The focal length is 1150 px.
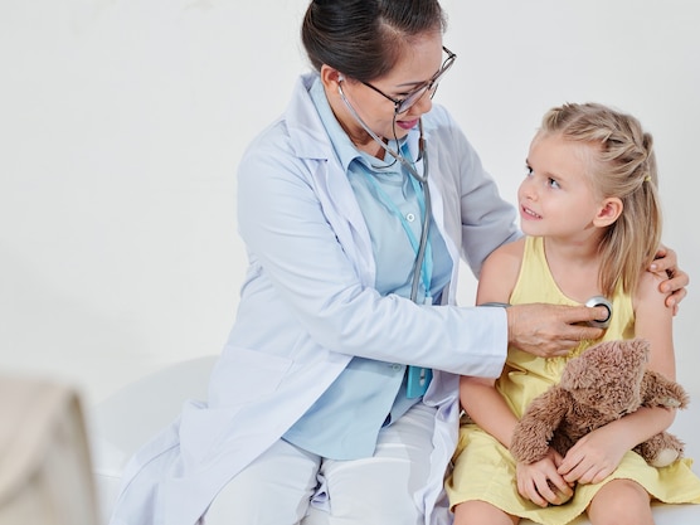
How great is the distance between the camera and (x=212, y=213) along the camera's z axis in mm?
3634

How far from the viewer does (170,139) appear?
3.79 m

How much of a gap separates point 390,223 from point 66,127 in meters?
2.21

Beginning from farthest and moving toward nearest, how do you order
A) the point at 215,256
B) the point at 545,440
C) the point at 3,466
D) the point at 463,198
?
the point at 215,256 > the point at 463,198 > the point at 545,440 > the point at 3,466

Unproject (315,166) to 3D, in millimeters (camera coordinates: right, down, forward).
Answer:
(-59, -162, 1940)

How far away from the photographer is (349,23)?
1.88 meters

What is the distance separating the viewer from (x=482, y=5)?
138 inches

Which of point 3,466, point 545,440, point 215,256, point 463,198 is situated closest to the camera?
point 3,466

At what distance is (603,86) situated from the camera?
3338mm

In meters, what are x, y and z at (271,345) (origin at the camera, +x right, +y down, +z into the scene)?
(-0.14, 0.15, 2.01)

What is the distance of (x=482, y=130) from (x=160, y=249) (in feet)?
3.48

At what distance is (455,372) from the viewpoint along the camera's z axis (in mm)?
1922

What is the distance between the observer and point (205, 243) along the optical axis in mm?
3565

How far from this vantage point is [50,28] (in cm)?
412

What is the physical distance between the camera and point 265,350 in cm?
201

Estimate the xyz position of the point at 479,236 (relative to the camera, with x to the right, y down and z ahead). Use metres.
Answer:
(0.26, -0.05, 2.30)

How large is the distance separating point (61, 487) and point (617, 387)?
130 cm

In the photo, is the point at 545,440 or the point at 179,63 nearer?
the point at 545,440

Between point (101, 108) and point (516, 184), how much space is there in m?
1.46

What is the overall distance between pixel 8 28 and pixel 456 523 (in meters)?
3.01

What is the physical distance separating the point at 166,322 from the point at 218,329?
156mm

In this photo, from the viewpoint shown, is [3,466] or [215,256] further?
[215,256]

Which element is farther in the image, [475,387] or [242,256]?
[242,256]
